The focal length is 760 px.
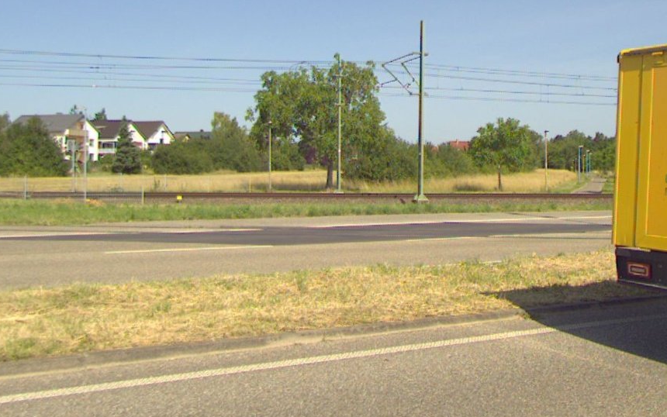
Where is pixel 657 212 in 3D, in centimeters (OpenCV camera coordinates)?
(182, 2, 429)

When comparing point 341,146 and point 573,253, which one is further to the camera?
point 341,146

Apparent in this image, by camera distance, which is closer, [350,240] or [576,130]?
[576,130]

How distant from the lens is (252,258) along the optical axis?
11.9 metres

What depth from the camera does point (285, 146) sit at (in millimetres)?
53567

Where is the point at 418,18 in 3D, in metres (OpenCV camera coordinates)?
(4.11, -8.79, 36.36)

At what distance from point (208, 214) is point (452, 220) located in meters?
6.45

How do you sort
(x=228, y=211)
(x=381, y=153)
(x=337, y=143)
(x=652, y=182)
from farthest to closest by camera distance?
(x=381, y=153) → (x=337, y=143) → (x=228, y=211) → (x=652, y=182)

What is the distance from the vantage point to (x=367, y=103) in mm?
51657

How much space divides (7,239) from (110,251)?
2.61 meters

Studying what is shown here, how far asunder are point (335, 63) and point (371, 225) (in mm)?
36428

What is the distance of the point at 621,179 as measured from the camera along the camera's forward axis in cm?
446

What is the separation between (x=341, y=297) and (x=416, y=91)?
98.1 feet

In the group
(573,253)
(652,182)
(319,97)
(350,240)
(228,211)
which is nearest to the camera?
(652,182)

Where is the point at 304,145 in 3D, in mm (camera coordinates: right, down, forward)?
(-2180, -4520, 56571)

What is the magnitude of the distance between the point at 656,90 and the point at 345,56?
4992 cm

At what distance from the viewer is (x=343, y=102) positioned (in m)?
51.9

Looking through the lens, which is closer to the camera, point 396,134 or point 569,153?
point 569,153

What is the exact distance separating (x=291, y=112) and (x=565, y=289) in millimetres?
50314

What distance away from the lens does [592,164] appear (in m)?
4.67

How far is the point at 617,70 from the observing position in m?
4.42

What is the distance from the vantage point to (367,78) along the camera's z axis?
51929 mm

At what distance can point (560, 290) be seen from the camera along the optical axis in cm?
498
